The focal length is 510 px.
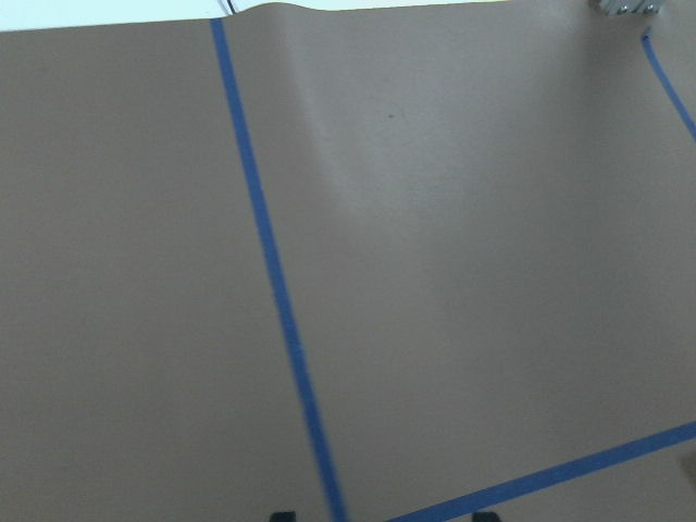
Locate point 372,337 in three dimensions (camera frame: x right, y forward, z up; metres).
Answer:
(0.017, 0.358, -0.052)

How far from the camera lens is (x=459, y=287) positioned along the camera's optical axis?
0.376 meters

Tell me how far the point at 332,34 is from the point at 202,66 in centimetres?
12.1

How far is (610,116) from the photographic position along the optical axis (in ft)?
1.461

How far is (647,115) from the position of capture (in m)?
0.448

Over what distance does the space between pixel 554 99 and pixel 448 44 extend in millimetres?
109

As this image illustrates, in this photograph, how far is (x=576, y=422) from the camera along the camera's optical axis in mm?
341

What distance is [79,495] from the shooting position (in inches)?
12.24

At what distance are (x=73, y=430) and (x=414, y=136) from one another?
0.333 m

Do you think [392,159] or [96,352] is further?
[392,159]

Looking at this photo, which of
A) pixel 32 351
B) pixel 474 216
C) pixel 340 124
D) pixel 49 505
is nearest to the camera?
pixel 49 505

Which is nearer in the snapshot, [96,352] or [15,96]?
[96,352]

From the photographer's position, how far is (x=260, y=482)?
1.046 feet

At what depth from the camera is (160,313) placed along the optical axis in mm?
357

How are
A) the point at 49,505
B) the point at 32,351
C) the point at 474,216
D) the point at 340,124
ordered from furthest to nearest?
the point at 340,124
the point at 474,216
the point at 32,351
the point at 49,505

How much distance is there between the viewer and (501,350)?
359 millimetres

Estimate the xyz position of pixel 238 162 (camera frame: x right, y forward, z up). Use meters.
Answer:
(-0.089, 0.409, 0.082)

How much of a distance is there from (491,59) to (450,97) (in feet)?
0.202

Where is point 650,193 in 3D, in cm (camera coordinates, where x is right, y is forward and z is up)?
(24.9, 41.6, 5.9)

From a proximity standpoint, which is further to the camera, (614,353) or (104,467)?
(614,353)

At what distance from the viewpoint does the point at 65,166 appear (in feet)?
1.305

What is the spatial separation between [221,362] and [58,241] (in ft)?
0.509

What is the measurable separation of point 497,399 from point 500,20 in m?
0.357
